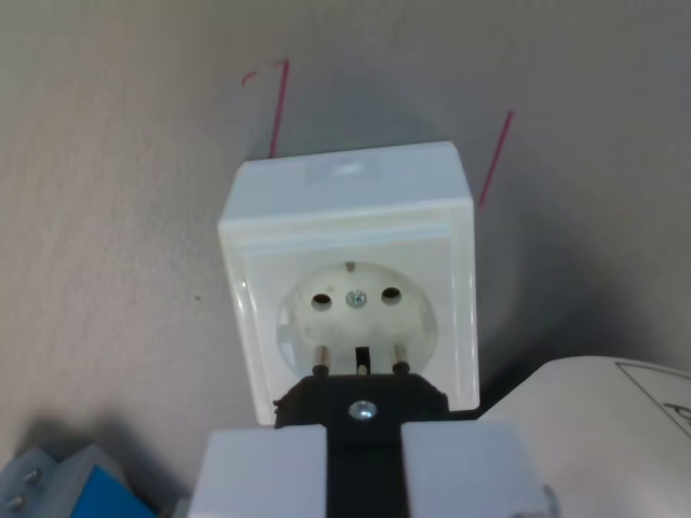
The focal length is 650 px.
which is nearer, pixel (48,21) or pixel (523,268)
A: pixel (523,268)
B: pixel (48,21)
B
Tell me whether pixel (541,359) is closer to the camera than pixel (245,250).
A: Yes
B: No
B
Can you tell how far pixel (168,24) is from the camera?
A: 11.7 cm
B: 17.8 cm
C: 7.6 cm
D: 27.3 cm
B
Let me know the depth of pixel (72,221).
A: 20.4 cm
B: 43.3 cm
A
